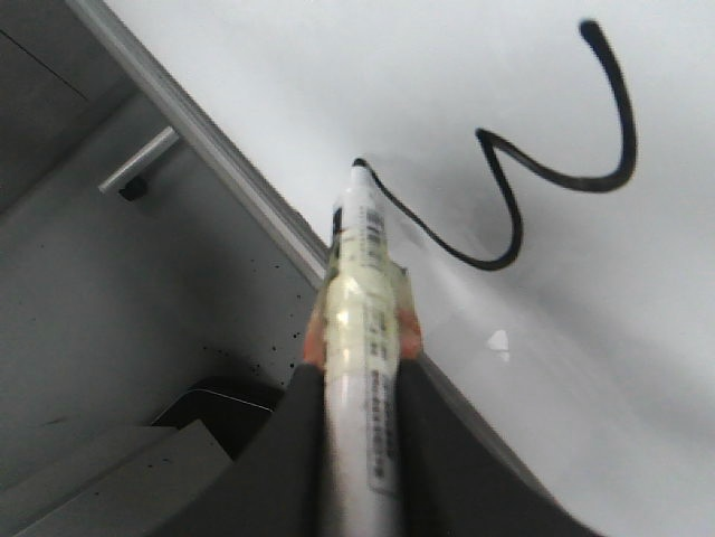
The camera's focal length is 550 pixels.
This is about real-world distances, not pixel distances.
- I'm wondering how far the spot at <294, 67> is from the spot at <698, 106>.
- The 3D distance between the spot at <698, 106> and the spot at <294, 67> comes to 4.6 inches.
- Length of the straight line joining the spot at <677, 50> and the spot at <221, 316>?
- Straight-line distance, the spot at <677, 50> to the spot at <221, 316>: 42.8 inches.
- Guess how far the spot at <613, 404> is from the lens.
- In this image, the depth of the spot at <613, 404> is roughly 6.0 inches.
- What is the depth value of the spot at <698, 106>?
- The estimated depth of the spot at <698, 106> from the camera is 4.2 inches.
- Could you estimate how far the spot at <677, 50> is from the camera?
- The depth of the spot at <677, 50> is 4.1 inches.
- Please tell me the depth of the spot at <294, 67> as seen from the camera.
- The range from the camera to the spot at <294, 67> is 7.0 inches.
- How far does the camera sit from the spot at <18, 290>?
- The spot at <18, 290> has a depth from the camera of 46.9 inches.
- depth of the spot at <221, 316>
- The depth of the spot at <221, 316> is 44.2 inches.
